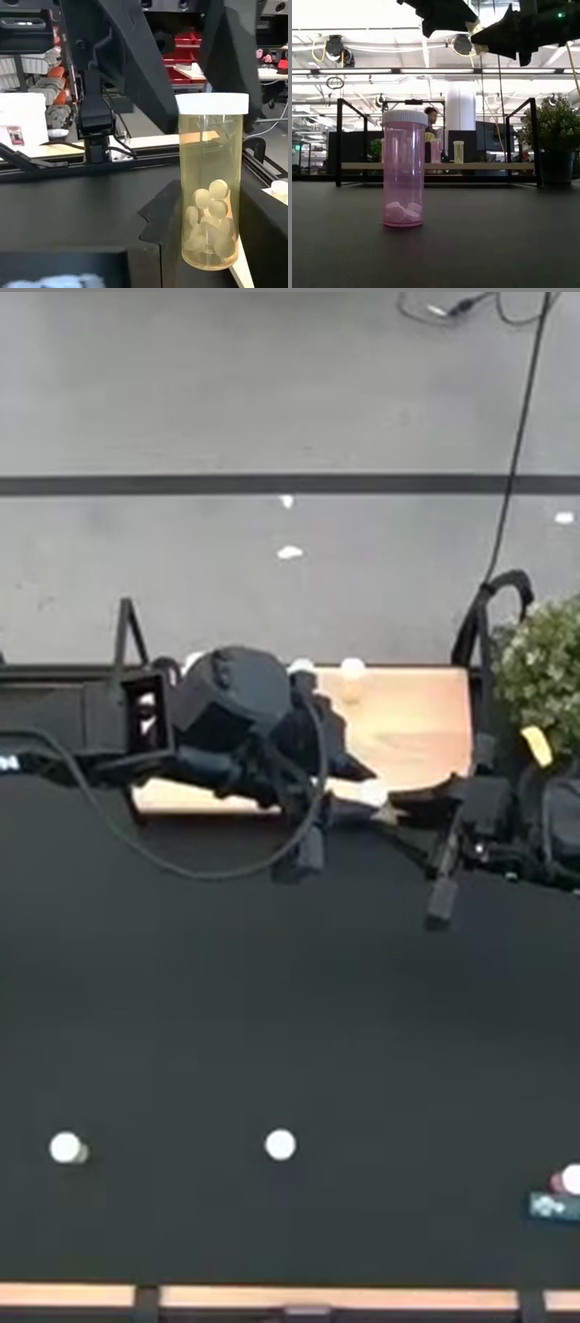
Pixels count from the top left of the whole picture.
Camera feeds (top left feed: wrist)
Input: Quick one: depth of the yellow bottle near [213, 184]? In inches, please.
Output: Somewhere near 3.5 inches.
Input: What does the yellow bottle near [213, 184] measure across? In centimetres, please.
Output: About 2.1 centimetres, judging by the image.
